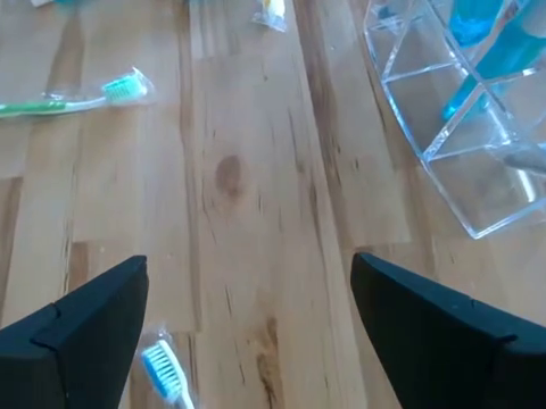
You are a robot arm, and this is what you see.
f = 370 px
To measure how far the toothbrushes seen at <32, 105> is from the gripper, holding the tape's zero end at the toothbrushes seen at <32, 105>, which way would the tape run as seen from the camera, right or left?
right

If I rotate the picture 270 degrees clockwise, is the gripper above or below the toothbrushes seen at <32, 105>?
above

